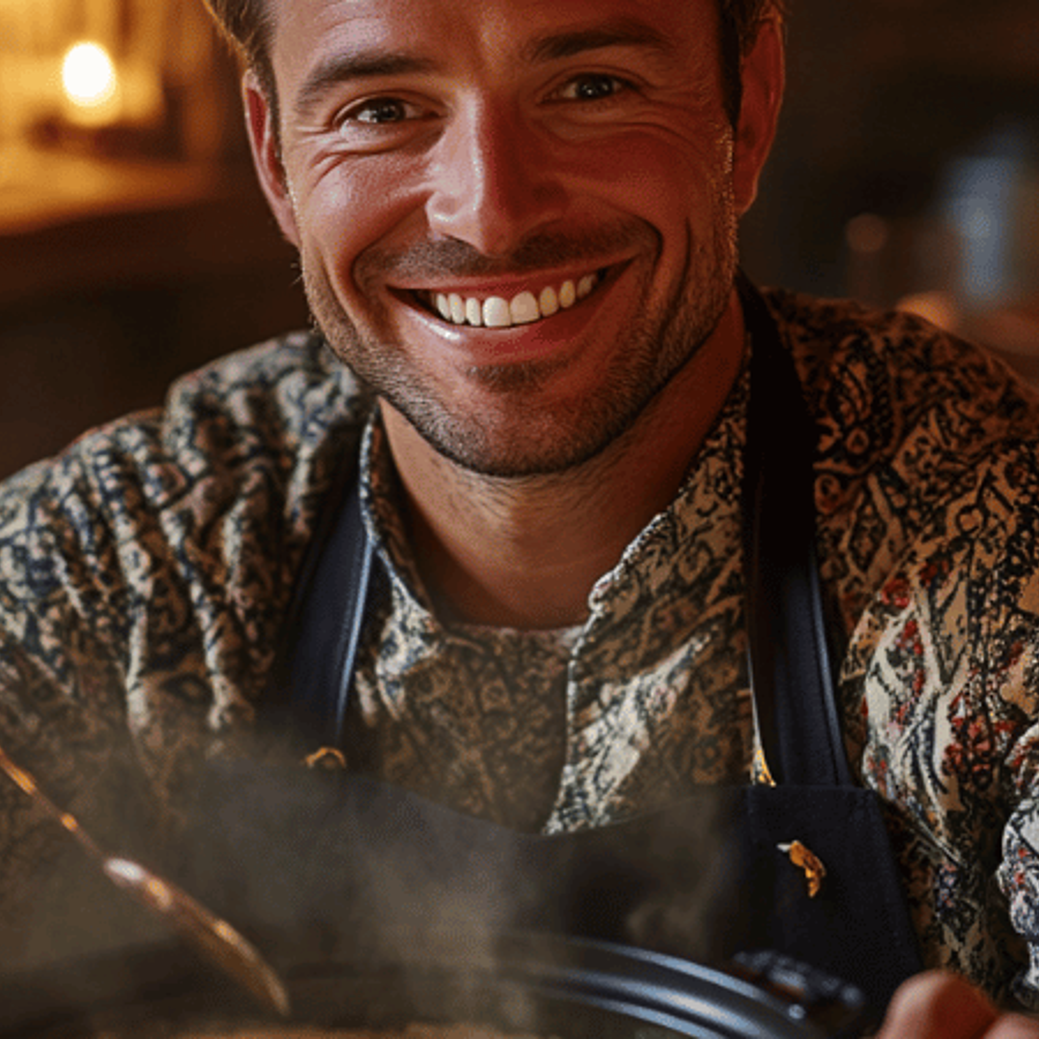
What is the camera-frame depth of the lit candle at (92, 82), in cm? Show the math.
Opposite edges: (89, 40), (89, 124)
Physical span across the line of sight ≈ 21.1 cm
Apparent span = 124 - 40 = 84 px
Focal length ≈ 1570 px
Distance from the camera = focal length × physical span / apparent span = 1570 × 21.1 / 84 = 394.4 cm
